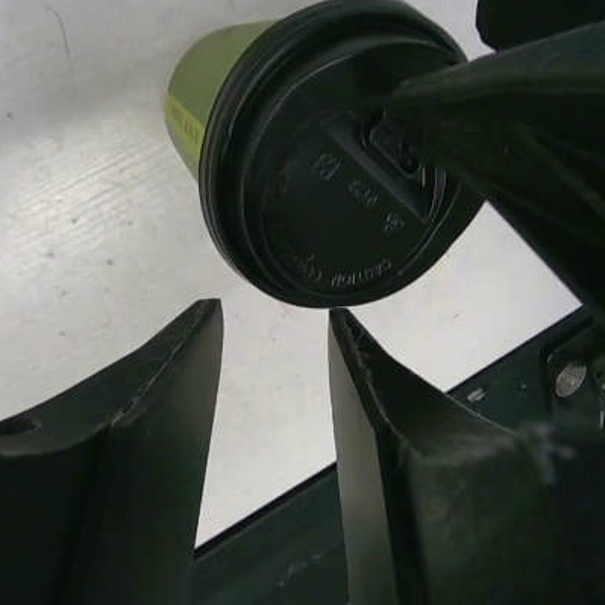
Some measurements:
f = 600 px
The gripper's remaining advance to be level with the black lid seen at column 320, row 206 is 3 cm.
